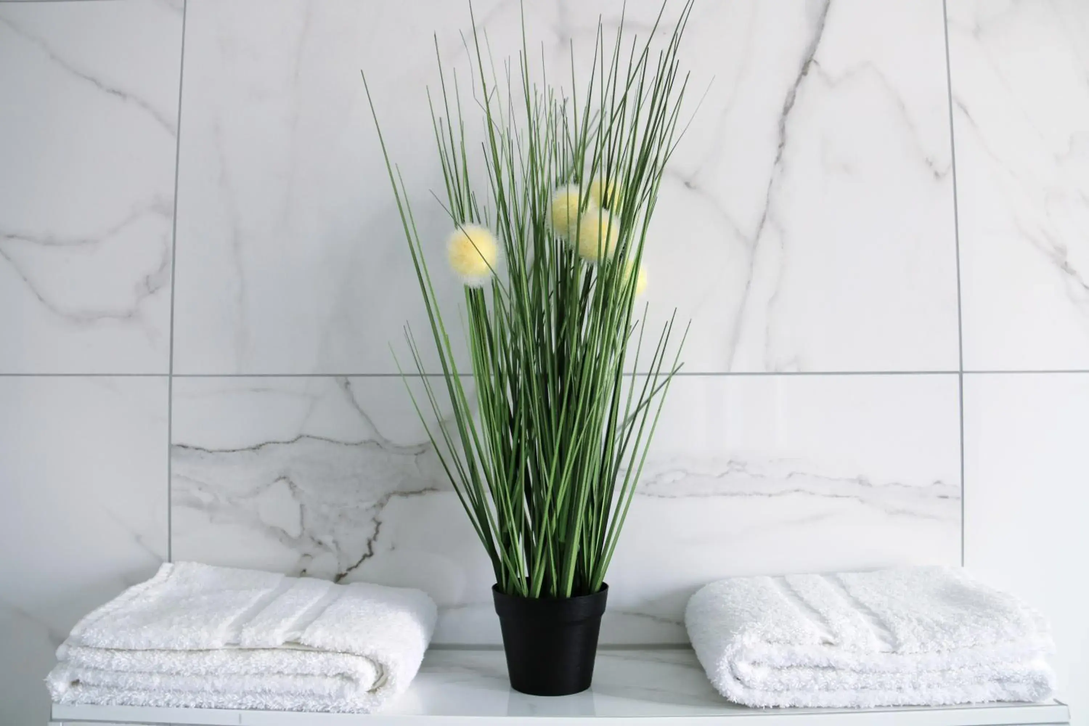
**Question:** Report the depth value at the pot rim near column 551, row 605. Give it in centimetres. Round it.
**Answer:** Around 105 centimetres.

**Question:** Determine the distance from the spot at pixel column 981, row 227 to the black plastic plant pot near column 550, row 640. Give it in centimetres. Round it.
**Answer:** Around 64 centimetres.

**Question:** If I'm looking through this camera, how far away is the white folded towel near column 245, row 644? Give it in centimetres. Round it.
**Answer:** Around 105 centimetres.

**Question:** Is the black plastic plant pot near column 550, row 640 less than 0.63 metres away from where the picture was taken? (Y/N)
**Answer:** N.

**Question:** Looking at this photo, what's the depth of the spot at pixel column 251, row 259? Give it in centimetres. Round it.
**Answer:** Around 125 centimetres.

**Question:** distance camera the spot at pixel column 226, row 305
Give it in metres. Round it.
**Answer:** Around 1.25 metres.

